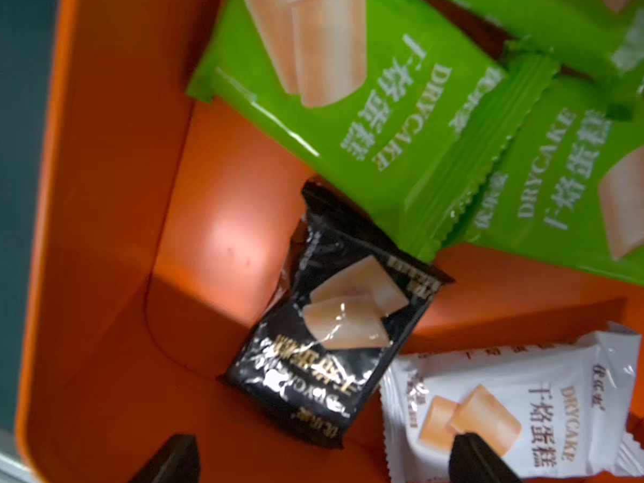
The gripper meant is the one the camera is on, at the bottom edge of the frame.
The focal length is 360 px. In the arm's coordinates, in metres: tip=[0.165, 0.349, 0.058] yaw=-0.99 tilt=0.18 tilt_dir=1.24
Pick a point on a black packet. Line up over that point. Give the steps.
Black packet: at (335, 329)
Spot straight below the gripper: (317, 396)
Gap right in the picture ≈ 0.005 m
Gap up in the picture ≈ 0.023 m
Picture right, in the arm's axes = (cos(yaw), sin(yaw)) = (cos(-0.99), sin(-0.99)) = (0.549, -0.836)
Picture up, in the arm's axes = (-sin(yaw), cos(yaw)) = (0.836, 0.549)
Move = gap right · picture right + gap up · picture up = 0.005 · (0.549, -0.836) + 0.023 · (0.836, 0.549) = (0.022, 0.008) m
Target = tip + move = (0.165, 0.349) + (0.022, 0.008) = (0.187, 0.357) m
Length of the move = √(0.022² + 0.008²) = 0.023 m
Already lined up (within 0.02 m)? 0.023 ≥ 0.02, so no
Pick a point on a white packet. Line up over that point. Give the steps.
White packet: at (515, 412)
Spot straight below the gripper: (317, 396)
Gap right in the picture ≈ 0.064 m
Gap up in the picture ≈ -0.004 m
Picture right, in the arm's axes = (cos(yaw), sin(yaw)) = (cos(-0.99), sin(-0.99)) = (0.549, -0.836)
Picture up, in the arm's axes = (-sin(yaw), cos(yaw)) = (0.836, 0.549)
Move = gap right · picture right + gap up · picture up = 0.064 · (0.549, -0.836) + (-0.004) · (0.836, 0.549) = (0.032, -0.056) m
Target = tip + move = (0.165, 0.349) + (0.032, -0.056) = (0.197, 0.293) m
Length of the move = √(0.032² + (-0.056)²) = 0.064 m
Already lined up (within 0.02 m)? 0.064 ≥ 0.02, so no
